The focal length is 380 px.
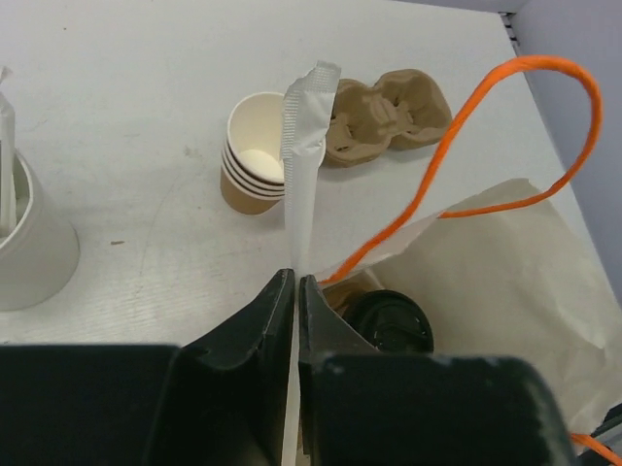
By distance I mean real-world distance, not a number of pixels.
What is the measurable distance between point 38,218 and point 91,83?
250 millimetres

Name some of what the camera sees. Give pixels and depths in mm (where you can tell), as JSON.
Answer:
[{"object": "takeout coffee", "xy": [390, 325], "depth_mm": 323}, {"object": "paper bag", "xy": [505, 261], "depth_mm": 256}, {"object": "brown pulp cup carrier", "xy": [385, 112], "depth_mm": 485}, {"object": "white paper-wrapped straw", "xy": [303, 146]}]

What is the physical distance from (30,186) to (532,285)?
325 mm

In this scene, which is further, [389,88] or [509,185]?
[389,88]

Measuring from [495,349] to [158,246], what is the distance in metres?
0.327

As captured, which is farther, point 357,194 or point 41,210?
point 357,194

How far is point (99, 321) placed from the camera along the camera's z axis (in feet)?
1.185

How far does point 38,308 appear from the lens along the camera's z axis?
0.347 meters

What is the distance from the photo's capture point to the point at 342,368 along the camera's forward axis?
32mm

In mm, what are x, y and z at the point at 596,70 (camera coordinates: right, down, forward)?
(497, -289, 653)

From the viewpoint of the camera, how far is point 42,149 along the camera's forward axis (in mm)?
389

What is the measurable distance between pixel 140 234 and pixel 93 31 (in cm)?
25.7

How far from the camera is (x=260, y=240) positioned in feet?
1.443

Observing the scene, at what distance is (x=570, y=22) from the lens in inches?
26.92

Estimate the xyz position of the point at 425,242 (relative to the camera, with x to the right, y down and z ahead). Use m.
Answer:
(0.094, 0.004, 0.310)

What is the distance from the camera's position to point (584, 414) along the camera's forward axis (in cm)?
20.4

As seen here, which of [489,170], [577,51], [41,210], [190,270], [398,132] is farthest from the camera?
[577,51]

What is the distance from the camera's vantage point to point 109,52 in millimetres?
444
